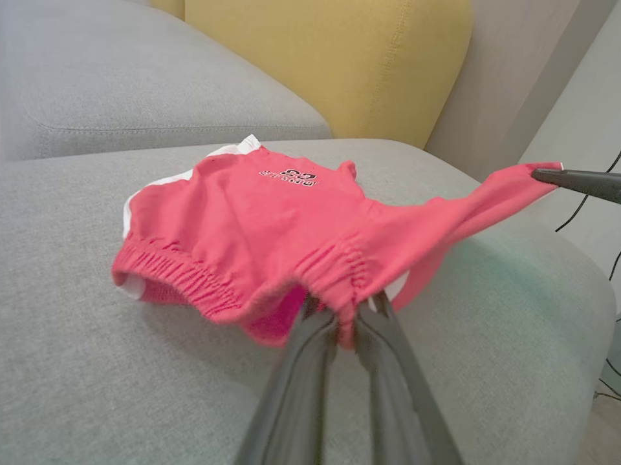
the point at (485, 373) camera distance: 23 cm.
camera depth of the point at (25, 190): 28 cm.
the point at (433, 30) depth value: 67 cm.
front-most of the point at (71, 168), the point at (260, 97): The point at (71, 168).
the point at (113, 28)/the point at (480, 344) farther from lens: The point at (113, 28).
